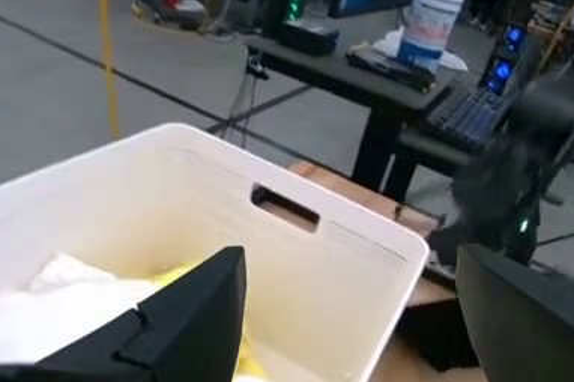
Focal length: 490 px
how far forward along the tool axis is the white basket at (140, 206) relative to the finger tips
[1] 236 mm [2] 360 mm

2

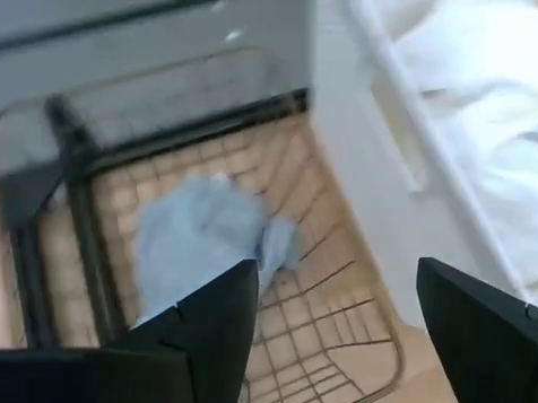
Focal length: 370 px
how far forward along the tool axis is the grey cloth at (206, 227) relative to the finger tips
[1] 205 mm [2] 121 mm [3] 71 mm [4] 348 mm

1

